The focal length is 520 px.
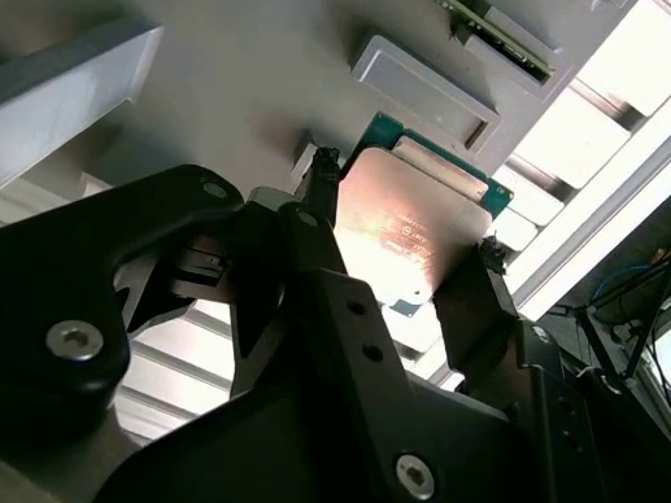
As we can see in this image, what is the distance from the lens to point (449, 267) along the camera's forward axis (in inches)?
5.87

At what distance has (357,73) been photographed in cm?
18.7

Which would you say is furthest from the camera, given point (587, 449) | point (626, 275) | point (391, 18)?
point (626, 275)

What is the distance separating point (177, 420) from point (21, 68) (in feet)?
0.820

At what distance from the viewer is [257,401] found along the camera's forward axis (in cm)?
7.2

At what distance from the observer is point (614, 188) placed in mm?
225

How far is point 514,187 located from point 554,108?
38 millimetres

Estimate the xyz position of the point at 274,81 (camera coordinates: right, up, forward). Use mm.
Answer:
(-23, 66, 203)

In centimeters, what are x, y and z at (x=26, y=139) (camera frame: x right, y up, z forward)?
(-8.0, 2.9, 13.6)

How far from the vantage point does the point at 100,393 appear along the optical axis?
2.46 inches

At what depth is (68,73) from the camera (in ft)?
0.468

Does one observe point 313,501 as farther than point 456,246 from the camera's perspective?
No

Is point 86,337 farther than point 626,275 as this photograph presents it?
No

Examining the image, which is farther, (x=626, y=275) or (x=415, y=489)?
(x=626, y=275)

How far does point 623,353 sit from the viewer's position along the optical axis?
4.087 ft

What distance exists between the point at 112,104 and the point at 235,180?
0.187 feet

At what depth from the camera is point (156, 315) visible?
0.341 feet

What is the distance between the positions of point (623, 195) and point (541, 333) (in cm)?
14.5

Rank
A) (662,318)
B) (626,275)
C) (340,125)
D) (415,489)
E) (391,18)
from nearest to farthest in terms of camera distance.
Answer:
(415,489), (391,18), (340,125), (662,318), (626,275)

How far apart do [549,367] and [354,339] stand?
0.049 meters

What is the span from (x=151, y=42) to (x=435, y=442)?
0.183 metres

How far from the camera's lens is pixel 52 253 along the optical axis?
7.6 centimetres

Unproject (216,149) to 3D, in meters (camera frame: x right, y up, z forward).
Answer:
(-0.050, 0.043, 0.220)
